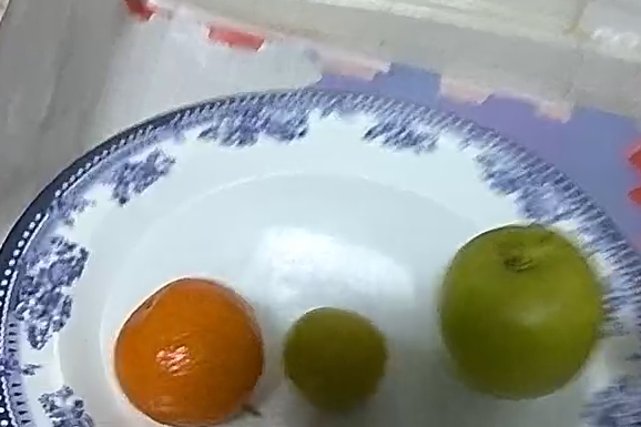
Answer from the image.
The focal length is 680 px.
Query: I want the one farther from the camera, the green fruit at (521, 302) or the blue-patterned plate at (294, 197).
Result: The blue-patterned plate
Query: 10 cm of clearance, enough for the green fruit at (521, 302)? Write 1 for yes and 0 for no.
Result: 1
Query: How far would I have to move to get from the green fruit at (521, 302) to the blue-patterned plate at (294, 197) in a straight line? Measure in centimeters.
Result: 10.5 cm
